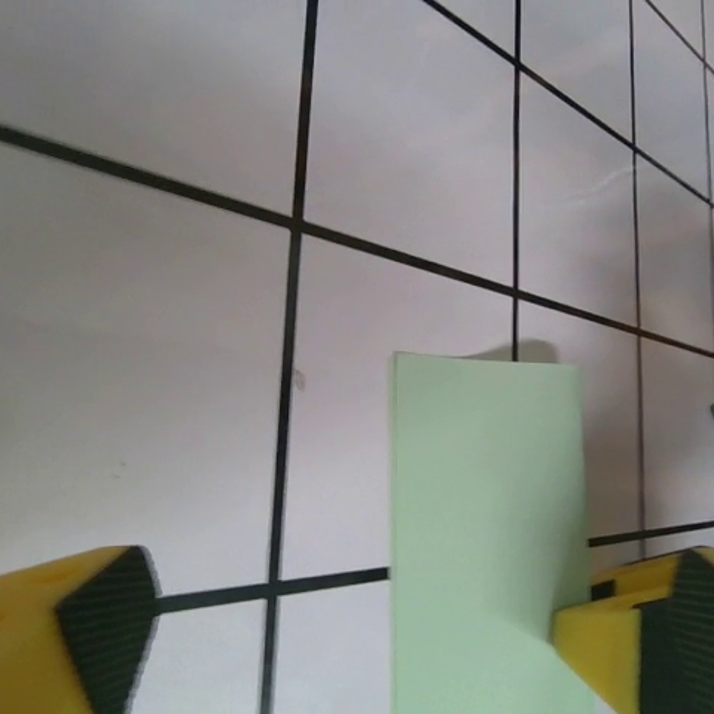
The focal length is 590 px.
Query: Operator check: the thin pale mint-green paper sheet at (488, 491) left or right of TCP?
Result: Right, judging by the image.
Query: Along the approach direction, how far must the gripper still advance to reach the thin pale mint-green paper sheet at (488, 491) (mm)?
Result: The thin pale mint-green paper sheet at (488, 491) is 101 mm ahead.
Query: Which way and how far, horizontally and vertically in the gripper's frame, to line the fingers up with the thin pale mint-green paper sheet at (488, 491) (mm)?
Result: The alignment correction needed for the thin pale mint-green paper sheet at (488, 491) in the tool frame is 28 mm to the right and 65 mm down.
